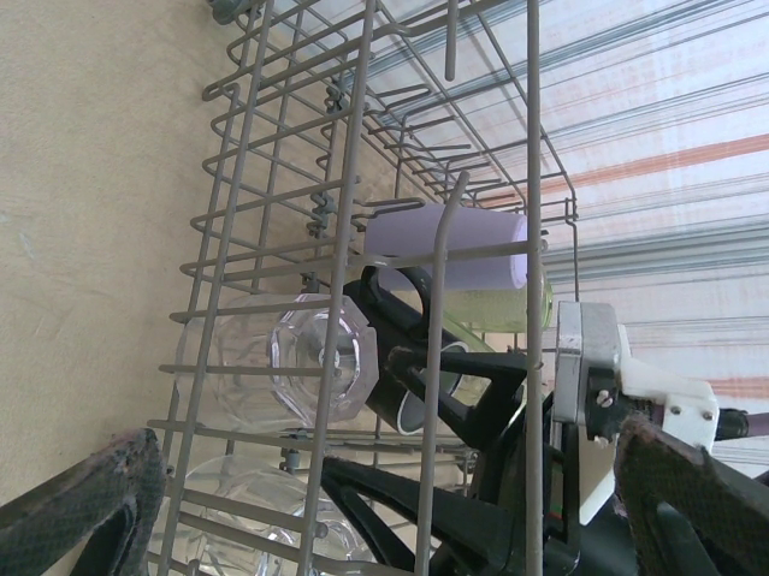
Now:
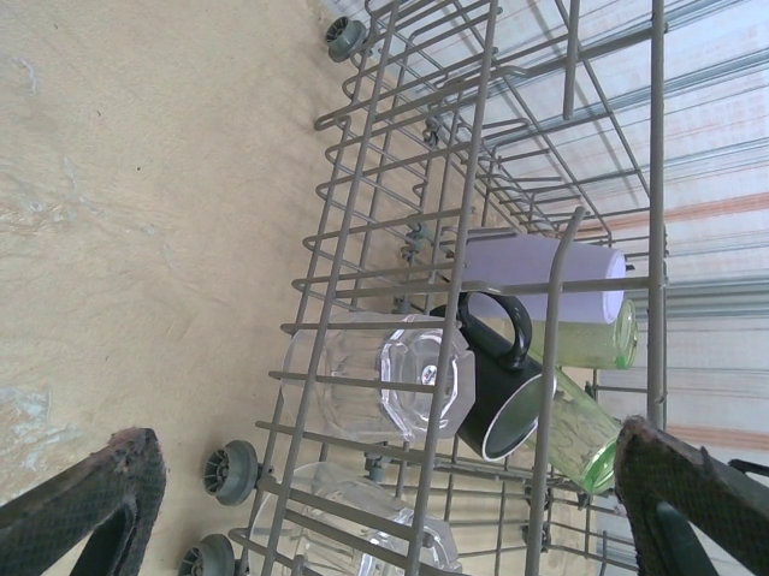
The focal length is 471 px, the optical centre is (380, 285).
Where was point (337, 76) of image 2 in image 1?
[224, 40]
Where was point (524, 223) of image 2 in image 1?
[439, 192]
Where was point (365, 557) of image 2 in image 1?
[262, 554]
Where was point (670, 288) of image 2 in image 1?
[582, 250]
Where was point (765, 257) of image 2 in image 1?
[664, 217]
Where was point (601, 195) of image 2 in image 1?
[513, 162]
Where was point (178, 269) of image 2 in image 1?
[43, 261]
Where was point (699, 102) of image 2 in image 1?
[597, 68]
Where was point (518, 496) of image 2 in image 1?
[449, 462]
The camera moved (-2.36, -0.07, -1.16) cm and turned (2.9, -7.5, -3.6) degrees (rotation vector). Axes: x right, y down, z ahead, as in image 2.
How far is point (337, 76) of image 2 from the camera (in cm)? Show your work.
Match in image 1: (224, 40)
Lens distortion: small
With the camera's turn undone = (224, 40) rotated by (-2.9, 7.5, 3.6) degrees = (307, 70)
Parallax in x = 307 - 337 = -30 px
Pixels from centre = 307 - 380 = -73 px
Depth = (focal length · move right - pixels from centre · move ahead) / parallax = (471 · (-2.36) - (-73) · (-1.16)) / (-30) = (-1111.56 - 84.68) / (-30) = -1196.24 / (-30) = 39.9 cm
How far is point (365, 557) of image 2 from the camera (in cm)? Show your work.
Match in image 1: (262, 554)
Lens distortion: small
With the camera's turn undone = (262, 554) rotated by (-2.9, 7.5, 3.6) degrees = (306, 573)
Parallax in x = 306 - 365 = -59 px
Pixels from centre = 306 - 380 = -74 px
Depth = (focal length · move right - pixels from centre · move ahead) / parallax = (471 · (-2.36) - (-74) · (-1.16)) / (-59) = (-1111.56 - 85.84) / (-59) = -1197.4 / (-59) = 20.3 cm
